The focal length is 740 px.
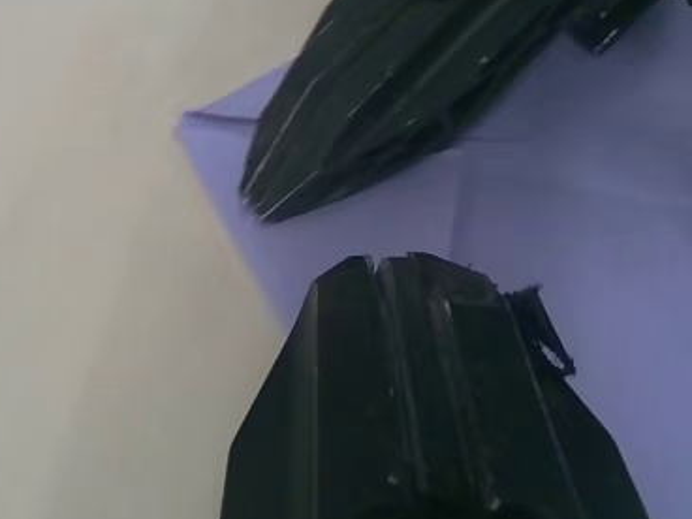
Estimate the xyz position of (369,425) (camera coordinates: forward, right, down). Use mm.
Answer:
(61, 2, 13)

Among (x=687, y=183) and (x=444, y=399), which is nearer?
(x=444, y=399)

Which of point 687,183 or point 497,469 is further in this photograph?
point 687,183

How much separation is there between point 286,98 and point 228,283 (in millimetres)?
33

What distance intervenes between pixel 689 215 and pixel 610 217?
0.012 metres

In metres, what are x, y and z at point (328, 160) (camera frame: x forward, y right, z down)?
(0.117, -0.003, -0.016)

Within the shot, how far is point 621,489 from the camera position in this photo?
0.062m

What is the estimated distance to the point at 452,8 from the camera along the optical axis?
0.114m

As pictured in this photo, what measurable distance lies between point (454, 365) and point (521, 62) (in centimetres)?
7.3

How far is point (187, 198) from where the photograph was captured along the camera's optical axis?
0.139 meters

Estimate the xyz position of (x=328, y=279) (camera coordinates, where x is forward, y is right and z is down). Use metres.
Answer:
(0.081, -0.002, 0.002)

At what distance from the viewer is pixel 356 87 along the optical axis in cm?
11.5

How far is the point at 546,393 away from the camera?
0.219 feet

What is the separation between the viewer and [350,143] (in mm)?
116

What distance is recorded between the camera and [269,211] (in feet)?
0.405

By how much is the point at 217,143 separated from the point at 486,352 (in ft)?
0.298

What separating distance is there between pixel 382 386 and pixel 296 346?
12 mm

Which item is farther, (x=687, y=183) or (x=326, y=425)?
(x=687, y=183)

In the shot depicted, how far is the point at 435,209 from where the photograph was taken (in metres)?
0.129

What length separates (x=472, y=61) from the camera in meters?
0.115

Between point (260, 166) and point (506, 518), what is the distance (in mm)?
79
